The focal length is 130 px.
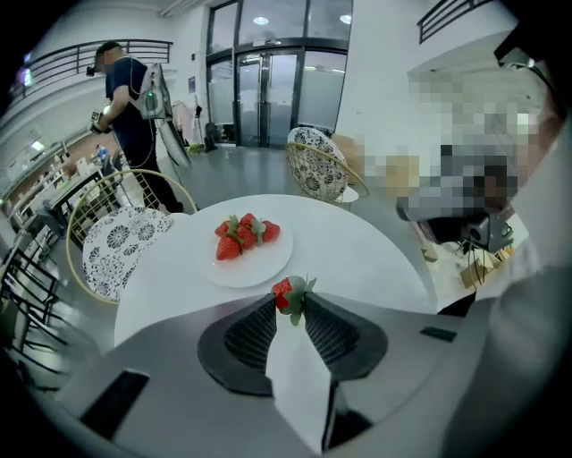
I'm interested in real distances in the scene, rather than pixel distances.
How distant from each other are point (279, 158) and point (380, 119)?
2.267 metres

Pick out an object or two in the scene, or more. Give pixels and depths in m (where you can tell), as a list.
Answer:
- person (135, 116)
- round white plate (256, 266): 0.177 m
- red strawberry (283, 292)

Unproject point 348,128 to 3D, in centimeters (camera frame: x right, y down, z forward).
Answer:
(124.6, -205.3, 227.3)

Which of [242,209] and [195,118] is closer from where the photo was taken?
[242,209]

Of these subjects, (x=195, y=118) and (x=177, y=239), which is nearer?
(x=177, y=239)

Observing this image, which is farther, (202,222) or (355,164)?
(355,164)

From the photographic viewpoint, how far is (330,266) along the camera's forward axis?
196 millimetres

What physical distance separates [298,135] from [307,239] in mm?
516

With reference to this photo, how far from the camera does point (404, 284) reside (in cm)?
17.5

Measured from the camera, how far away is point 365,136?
2232 mm

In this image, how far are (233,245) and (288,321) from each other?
0.393 ft

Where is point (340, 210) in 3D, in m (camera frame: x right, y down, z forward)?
(0.124, -0.041, 0.306)

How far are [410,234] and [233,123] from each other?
174.55 inches

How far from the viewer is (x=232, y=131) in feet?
10.112

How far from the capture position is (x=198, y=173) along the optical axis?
2078 millimetres

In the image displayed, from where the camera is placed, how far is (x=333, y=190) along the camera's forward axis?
1.984 feet

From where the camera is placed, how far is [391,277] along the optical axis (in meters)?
0.185

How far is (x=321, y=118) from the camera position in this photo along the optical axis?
8.213 ft
